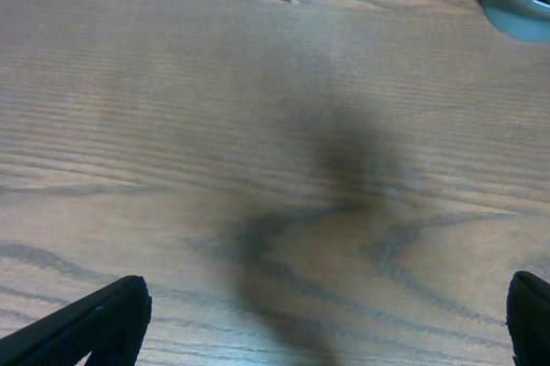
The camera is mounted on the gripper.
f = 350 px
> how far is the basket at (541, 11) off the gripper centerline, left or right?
About 18.1 cm to the right, I think.
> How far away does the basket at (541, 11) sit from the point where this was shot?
The basket at (541, 11) sits about 27.2 cm away.
